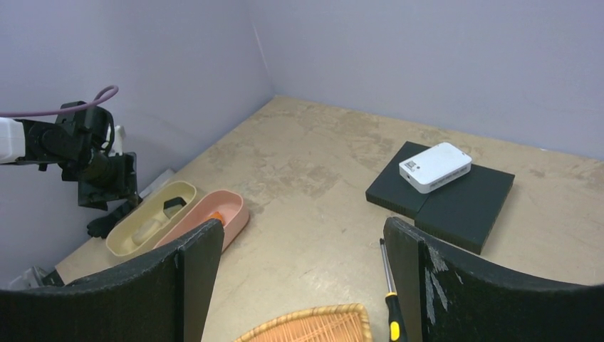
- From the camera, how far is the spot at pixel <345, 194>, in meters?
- About 0.589 m.
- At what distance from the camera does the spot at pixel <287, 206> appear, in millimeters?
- It's 603 mm away.
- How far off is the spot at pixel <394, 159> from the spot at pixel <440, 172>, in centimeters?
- Somewhere around 10.2 cm.
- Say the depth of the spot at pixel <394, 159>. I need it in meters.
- It's about 0.592 m away.
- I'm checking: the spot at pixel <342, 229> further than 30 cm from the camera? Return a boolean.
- true
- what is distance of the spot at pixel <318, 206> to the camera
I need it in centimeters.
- Roughly 58.4 cm.
